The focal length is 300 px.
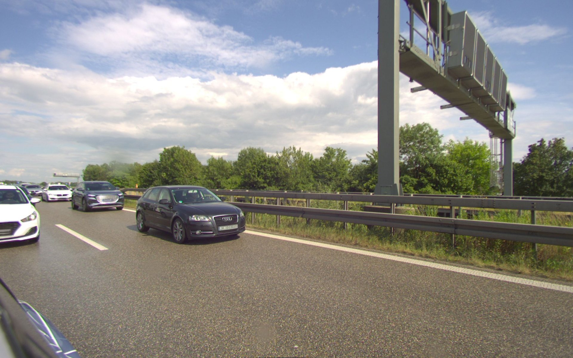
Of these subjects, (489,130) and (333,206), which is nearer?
(333,206)

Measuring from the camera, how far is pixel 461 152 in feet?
125

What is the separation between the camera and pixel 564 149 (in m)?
31.8

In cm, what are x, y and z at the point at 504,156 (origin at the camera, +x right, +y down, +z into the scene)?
(1708, -160, 2291)

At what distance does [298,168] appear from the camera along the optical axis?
161ft

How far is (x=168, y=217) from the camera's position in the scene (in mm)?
7591

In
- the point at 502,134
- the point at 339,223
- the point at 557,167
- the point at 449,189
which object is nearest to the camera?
the point at 339,223

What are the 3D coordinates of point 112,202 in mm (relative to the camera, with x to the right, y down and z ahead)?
(-9225, 1276, 16165)

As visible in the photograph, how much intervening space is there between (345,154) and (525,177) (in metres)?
27.4

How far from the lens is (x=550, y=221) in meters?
5.80

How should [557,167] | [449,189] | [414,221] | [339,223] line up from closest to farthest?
[414,221]
[339,223]
[449,189]
[557,167]

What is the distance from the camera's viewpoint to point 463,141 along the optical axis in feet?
127

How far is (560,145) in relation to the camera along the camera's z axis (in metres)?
32.1

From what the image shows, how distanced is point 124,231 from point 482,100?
54.2 feet

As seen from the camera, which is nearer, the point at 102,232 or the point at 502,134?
the point at 102,232

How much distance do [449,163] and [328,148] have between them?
25812 millimetres

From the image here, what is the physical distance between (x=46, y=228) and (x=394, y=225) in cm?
1093

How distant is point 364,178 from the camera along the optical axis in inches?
1443

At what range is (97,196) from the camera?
15.7 m

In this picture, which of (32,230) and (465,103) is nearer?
(32,230)

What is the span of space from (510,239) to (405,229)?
2299mm

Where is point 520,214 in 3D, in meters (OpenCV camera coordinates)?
(5.17, 0.77, 6.45)

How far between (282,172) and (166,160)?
146ft
